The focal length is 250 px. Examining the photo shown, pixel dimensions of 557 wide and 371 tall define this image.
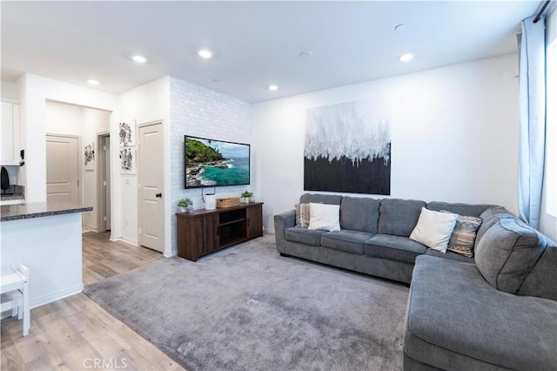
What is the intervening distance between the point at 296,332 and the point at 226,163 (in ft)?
10.6

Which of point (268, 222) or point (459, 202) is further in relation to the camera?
point (268, 222)

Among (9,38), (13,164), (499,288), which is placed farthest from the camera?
(13,164)

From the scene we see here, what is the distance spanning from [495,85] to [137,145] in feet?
17.1

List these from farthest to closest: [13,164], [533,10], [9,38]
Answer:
[13,164] > [9,38] > [533,10]

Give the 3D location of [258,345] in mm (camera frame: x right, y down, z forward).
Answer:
(-154, 1204, 1905)

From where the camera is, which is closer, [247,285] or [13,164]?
[247,285]

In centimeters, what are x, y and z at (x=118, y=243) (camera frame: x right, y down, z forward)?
(-284, 103, 450)

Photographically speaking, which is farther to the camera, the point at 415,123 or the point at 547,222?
the point at 415,123

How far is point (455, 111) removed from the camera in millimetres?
3357

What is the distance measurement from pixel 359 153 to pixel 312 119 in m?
1.05

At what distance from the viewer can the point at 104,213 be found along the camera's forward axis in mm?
5355

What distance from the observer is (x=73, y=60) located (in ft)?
10.5

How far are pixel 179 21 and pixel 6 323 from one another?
9.96ft

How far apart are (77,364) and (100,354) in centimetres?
13

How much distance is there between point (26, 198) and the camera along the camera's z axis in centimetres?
368

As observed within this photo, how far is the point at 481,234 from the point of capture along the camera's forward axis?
2477 millimetres

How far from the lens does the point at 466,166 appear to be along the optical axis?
3305 millimetres

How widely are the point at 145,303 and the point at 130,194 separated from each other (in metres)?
2.56

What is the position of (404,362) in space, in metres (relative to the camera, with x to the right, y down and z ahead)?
(0.73, 1.03, 1.46)

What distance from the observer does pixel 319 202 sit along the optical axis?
412 cm

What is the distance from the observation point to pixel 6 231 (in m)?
2.22

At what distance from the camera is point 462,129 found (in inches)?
131
